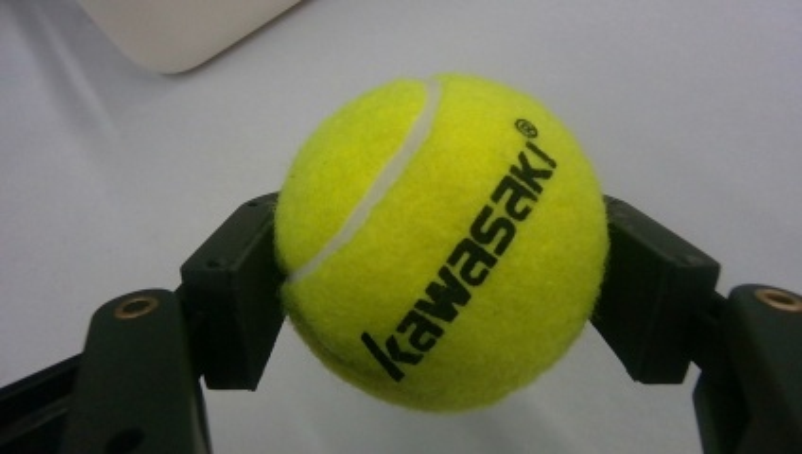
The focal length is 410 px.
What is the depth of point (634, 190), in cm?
19.5
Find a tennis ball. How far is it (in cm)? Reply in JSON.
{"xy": [441, 224], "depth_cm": 6.7}
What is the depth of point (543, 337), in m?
0.073
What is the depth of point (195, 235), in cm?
21.1
